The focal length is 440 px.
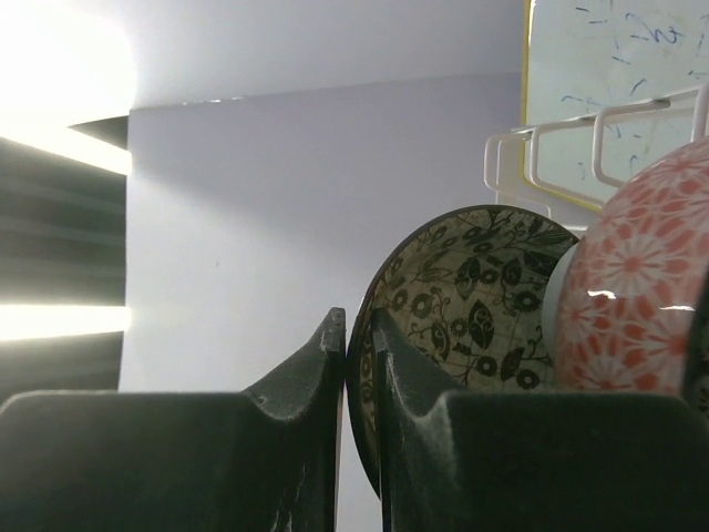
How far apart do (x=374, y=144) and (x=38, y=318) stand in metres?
1.452

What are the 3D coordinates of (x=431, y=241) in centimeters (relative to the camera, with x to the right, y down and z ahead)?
(2.5, -1.1, 15.8)

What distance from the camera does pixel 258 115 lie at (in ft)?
2.392

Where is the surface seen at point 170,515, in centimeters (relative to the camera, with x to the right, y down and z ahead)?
(-1.3, 1.7, 3.0)

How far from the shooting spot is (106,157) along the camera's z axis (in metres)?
1.861

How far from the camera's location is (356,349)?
13.5 cm

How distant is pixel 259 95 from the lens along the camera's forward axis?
0.726 m

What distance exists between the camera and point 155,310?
0.814 meters

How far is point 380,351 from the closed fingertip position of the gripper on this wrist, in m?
0.047

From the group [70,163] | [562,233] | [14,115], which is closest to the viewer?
[562,233]

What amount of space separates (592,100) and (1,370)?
1872mm

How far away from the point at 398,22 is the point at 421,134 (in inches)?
6.32

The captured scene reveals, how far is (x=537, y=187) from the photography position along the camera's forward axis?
0.561 metres

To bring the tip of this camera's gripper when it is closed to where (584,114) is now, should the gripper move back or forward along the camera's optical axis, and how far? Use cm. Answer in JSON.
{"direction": "forward", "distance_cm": 29.6}

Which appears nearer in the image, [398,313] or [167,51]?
[398,313]

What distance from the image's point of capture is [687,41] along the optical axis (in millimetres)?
337

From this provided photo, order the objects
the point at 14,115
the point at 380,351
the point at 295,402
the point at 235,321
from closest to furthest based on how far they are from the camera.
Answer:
1. the point at 295,402
2. the point at 380,351
3. the point at 235,321
4. the point at 14,115

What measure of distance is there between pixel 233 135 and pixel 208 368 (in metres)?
0.408

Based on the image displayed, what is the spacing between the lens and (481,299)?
168mm

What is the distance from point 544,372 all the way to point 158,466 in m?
0.160

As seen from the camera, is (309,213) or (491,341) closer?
(491,341)

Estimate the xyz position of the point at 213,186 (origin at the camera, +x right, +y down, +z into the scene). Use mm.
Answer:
(-262, -150, 766)

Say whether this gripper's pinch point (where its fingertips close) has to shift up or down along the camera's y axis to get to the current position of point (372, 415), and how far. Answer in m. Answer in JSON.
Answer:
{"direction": "down", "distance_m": 0.028}

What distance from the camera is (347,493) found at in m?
0.640

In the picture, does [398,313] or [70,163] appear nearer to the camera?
[398,313]

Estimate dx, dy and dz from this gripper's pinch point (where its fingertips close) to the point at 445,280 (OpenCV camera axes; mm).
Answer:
(33, -12, 17)

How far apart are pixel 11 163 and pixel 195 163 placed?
1.269 meters
